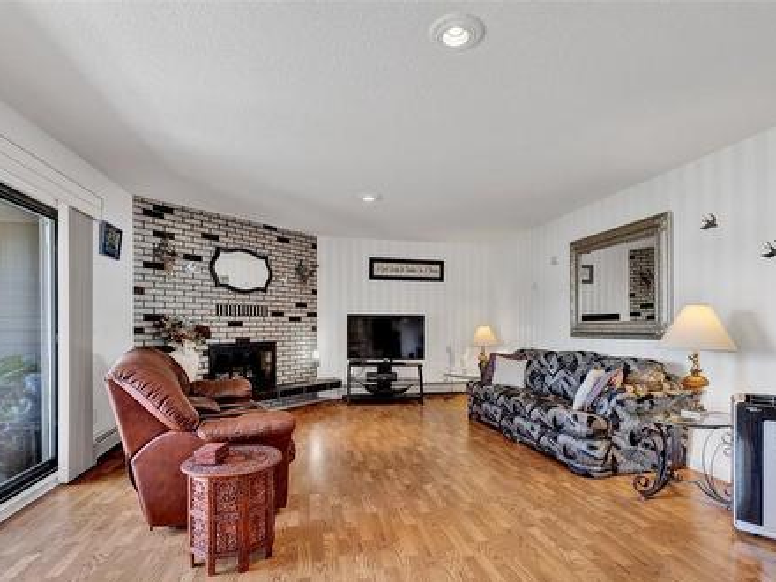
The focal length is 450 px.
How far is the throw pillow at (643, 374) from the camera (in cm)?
374.2
